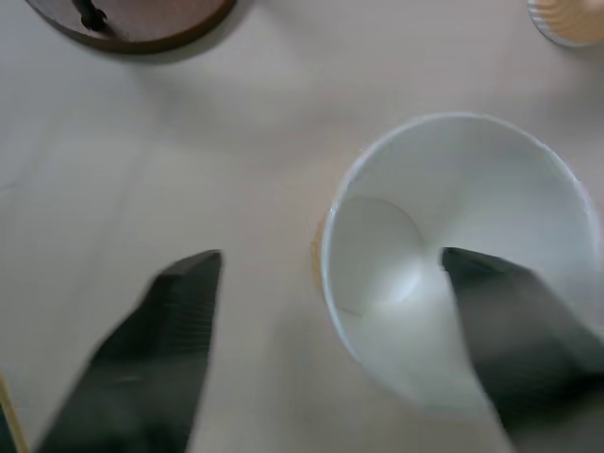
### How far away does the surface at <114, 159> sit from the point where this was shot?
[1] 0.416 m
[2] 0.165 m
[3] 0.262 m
2

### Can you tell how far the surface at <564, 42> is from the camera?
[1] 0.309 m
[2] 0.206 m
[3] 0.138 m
2

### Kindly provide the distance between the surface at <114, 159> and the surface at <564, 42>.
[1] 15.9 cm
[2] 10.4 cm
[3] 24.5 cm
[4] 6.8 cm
3

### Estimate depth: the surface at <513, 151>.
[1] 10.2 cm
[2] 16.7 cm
1

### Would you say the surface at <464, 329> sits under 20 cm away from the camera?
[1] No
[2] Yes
2

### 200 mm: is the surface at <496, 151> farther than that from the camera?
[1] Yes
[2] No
2

